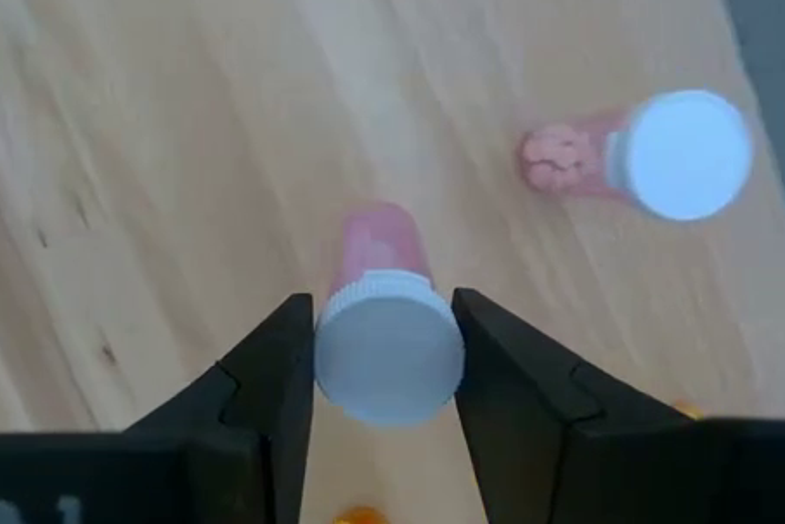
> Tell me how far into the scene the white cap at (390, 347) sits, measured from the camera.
9.1 cm
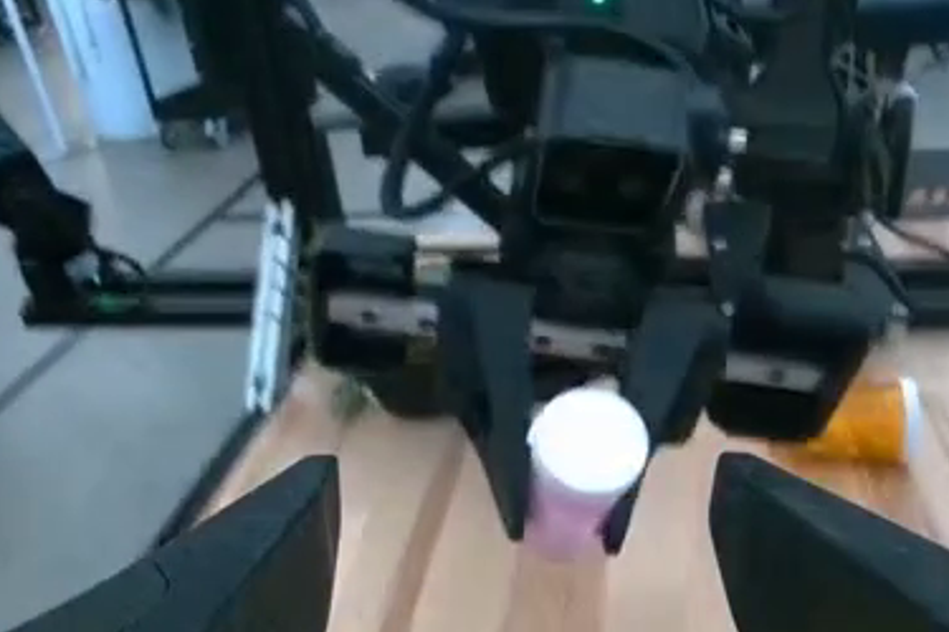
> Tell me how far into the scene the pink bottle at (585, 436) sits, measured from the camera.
19.1 cm
